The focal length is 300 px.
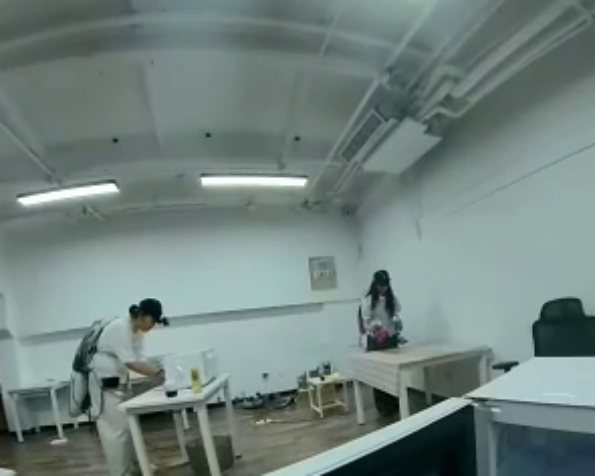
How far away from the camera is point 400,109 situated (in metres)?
2.88

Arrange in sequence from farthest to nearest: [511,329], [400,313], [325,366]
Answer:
[325,366] → [400,313] → [511,329]

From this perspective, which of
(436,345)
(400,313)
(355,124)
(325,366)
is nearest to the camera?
(436,345)

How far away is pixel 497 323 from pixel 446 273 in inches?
33.59

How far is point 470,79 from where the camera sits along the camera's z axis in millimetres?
2054

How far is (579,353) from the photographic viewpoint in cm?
129.3

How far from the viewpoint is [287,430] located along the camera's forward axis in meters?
2.81

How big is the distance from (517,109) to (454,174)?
915 mm

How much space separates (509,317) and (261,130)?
3.31 m

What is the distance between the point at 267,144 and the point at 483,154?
2.52m

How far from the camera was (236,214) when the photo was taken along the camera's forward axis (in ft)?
16.48

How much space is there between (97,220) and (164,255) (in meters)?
1.26

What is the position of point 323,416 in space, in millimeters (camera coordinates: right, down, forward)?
(242, 2043, 3126)

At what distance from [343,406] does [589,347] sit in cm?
285.0

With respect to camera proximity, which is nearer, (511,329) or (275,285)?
(511,329)

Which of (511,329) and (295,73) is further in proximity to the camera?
(295,73)

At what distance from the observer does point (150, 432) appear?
124.43 inches

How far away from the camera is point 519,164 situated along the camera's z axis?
216.8 centimetres

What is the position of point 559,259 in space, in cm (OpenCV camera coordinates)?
(185.5, 2.8, 173.0)

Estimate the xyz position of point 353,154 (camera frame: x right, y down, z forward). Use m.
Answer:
(0.586, -0.925, 3.402)

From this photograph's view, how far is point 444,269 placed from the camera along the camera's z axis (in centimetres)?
302.4

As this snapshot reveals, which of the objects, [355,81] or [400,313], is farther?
[400,313]

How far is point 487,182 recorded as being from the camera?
2524 mm
